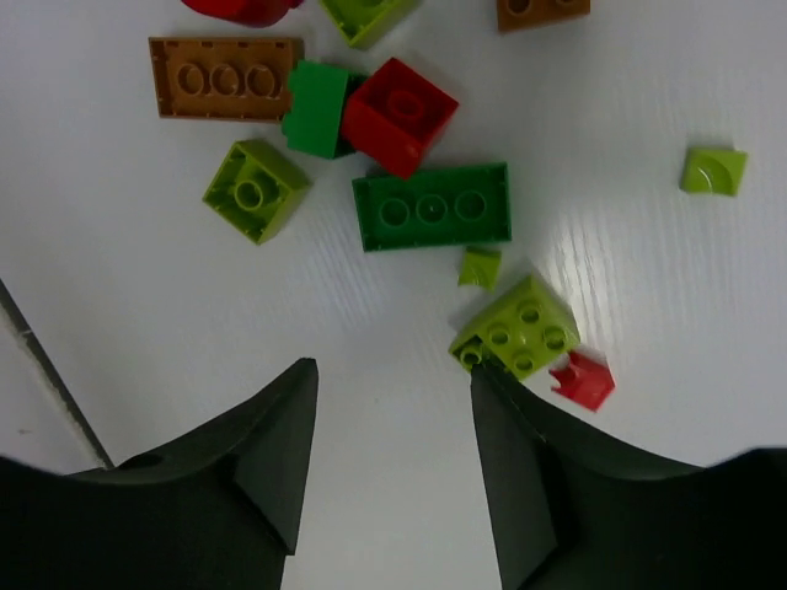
Q1. If objects were handed over in order from the top of the image to the bottom, which of the red brick at [400, 114] or the yellow-green brick at [517, 326] would be handed over first?
1. the red brick
2. the yellow-green brick
A1. 1

Q2. Measuring the gap starting at the yellow-green brick at [517, 326] and ending at the gripper, which direction would the ruler point, from the camera's view, left or right?
1. right
2. left
A2. 2

